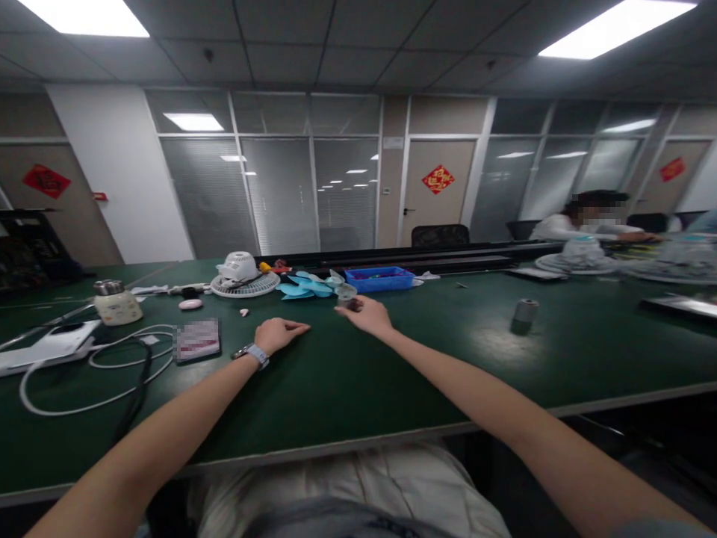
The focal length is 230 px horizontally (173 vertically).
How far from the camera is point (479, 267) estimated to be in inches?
38.81

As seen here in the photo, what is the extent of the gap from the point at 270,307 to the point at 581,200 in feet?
7.51

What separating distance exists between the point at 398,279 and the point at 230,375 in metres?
0.58

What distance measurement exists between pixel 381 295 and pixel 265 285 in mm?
366

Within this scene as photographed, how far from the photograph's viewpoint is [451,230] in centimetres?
181.0

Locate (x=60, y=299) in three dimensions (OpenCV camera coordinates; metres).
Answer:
(-0.962, 0.129, 0.612)

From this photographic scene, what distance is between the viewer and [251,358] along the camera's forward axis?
1.075 ft

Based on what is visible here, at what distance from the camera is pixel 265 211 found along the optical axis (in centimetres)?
322.0

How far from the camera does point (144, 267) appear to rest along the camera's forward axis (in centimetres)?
101.1

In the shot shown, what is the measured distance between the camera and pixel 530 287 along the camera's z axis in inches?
33.73

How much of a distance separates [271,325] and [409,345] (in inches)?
9.50

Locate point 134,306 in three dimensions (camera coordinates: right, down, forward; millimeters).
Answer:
(-540, 120, 485)

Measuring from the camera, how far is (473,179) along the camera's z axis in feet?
11.66

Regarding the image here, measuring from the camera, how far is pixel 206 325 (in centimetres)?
48.8

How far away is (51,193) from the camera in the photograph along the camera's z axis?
1957mm

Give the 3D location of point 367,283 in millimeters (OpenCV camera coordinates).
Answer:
(21, 61, 735)

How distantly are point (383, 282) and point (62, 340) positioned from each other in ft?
2.40
